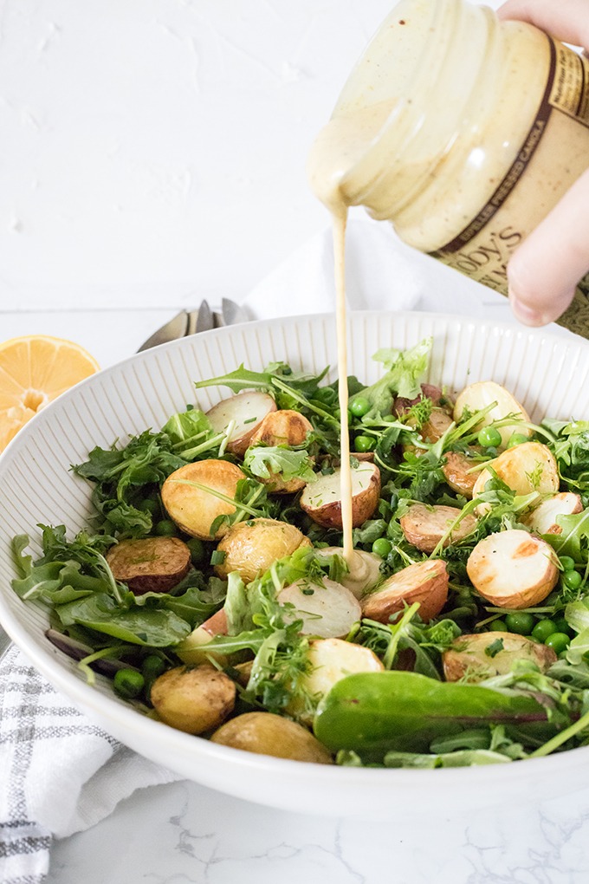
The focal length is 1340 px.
The z-distance from the camera to the golden browned potato seen at column 272, row 738 is 518 mm.
Comparing the surface at column 423, row 373 with the red-skinned potato seen at column 495, row 662, the nearer to the camera is the red-skinned potato seen at column 495, row 662.
The straight-line distance between the red-skinned potato seen at column 495, row 662 and the golden browned potato seen at column 272, row 738 is 106 mm.
The image puts the baby spinach leaf seen at column 412, row 711 at a depth of 514 mm.
Relative to the camera, the stream of dressing sits at a depth of 544 mm.
